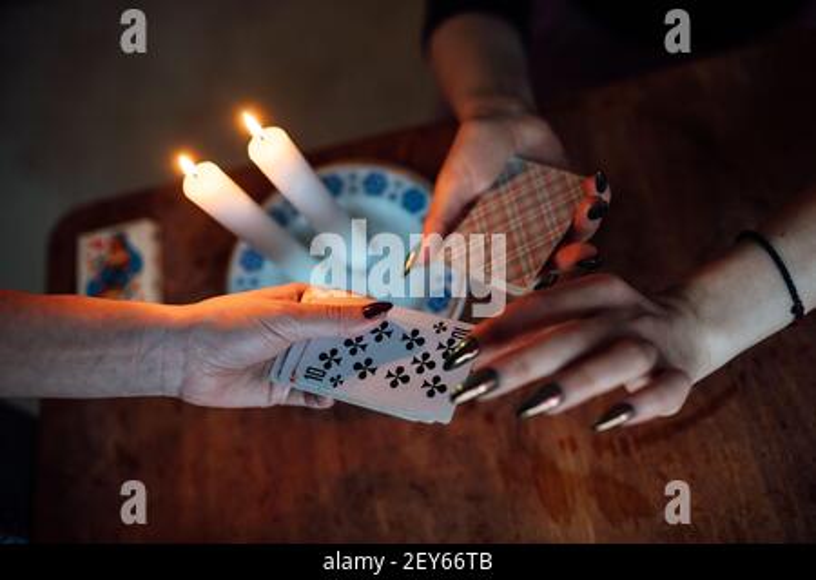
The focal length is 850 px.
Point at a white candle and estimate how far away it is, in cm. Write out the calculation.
Pixel: (243, 216)
Endpoints: (178, 160), (309, 274)
Span in pixels = √((309 - 178)² + (274 - 160)²) = 174 px
Physical span ≈ 10.5 cm
Distance = focal length · physical span / span in pixels = 850 · 10.5 / 174 = 51.3 cm
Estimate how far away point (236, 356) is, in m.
0.51
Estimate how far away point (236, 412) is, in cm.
56.4
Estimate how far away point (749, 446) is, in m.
0.51
